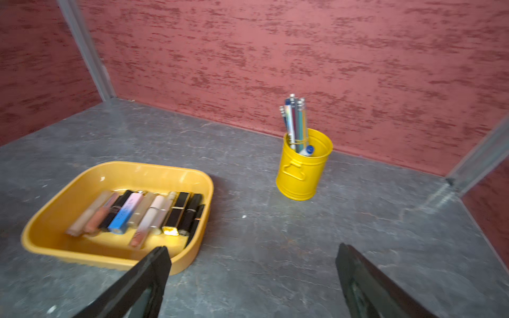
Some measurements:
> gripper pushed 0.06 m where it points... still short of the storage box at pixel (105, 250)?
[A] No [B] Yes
[B]
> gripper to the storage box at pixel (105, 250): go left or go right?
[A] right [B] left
[B]
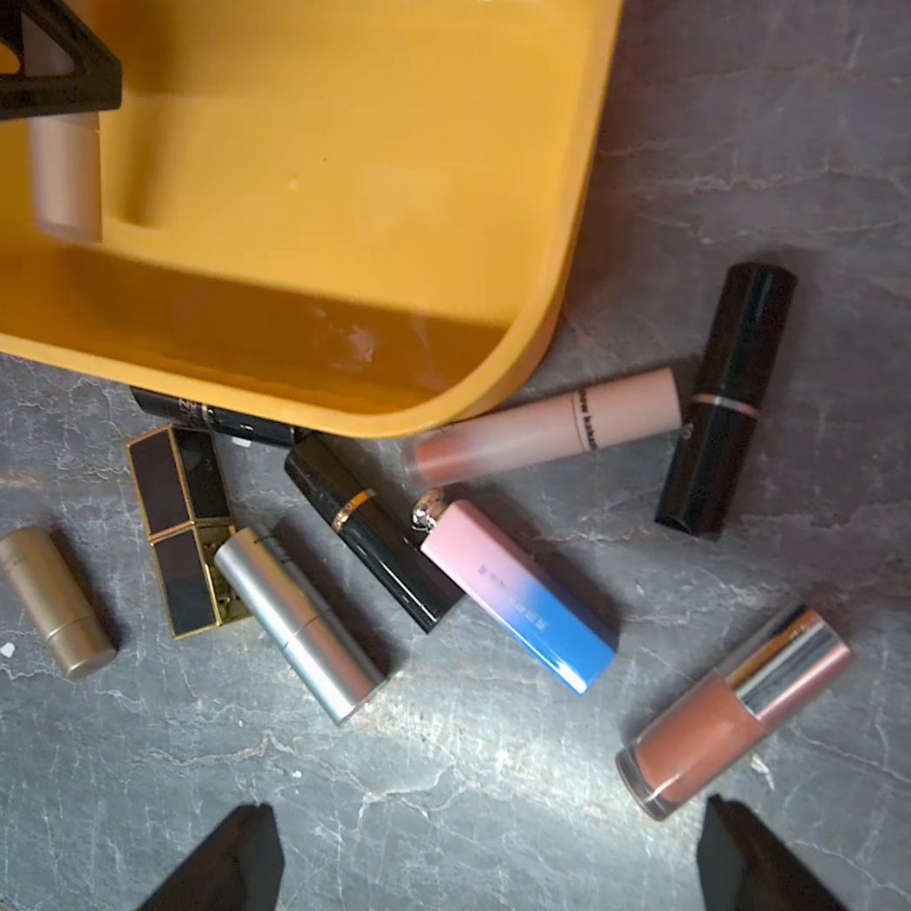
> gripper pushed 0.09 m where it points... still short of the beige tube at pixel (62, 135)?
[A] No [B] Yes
[B]
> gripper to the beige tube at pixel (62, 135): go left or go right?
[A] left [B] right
[A]
